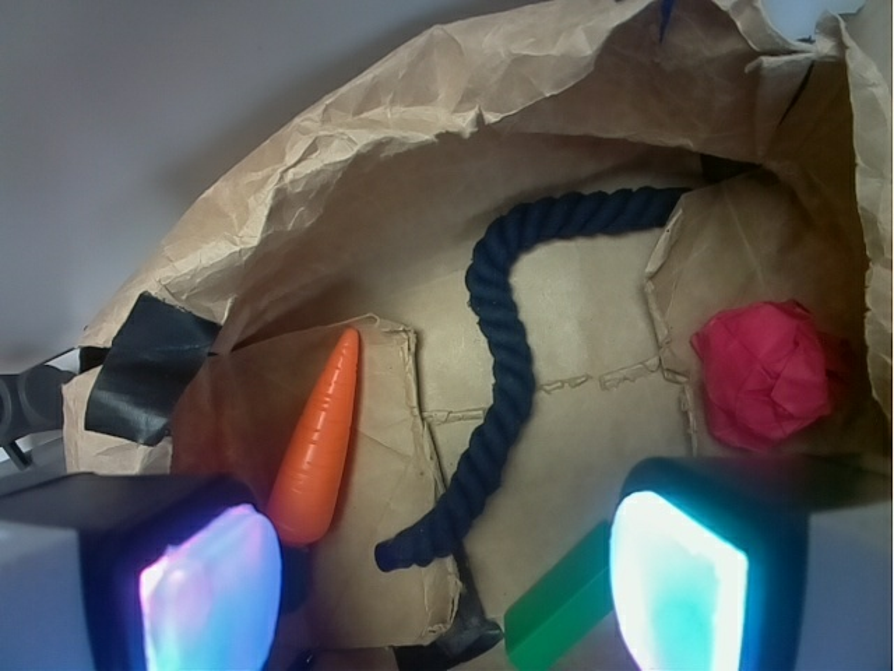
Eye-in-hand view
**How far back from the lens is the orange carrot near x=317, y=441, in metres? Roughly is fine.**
0.20 metres.

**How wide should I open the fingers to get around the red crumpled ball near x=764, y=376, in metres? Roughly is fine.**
0.05 metres.

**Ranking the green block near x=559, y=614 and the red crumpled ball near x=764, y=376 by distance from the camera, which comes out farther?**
The green block.

